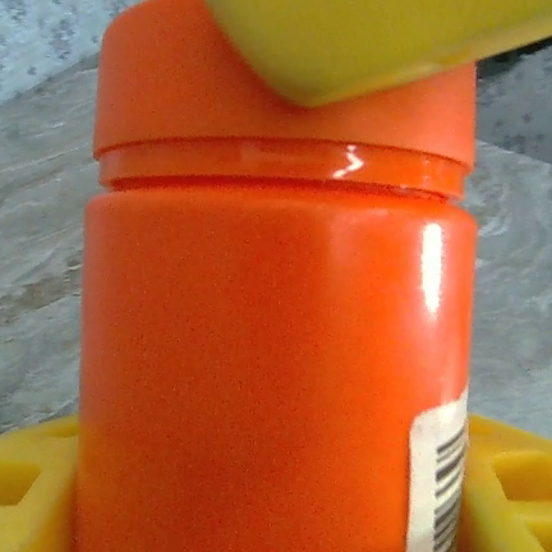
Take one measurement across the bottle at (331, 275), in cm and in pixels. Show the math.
Physical span ≈ 4.6 cm
Endpoints: (85, 267), (473, 280)
Span in the image = √((473 − 85)² + (280 − 267)²) = 388 px
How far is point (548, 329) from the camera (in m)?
0.41
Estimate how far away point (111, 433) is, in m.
0.06
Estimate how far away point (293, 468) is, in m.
0.05
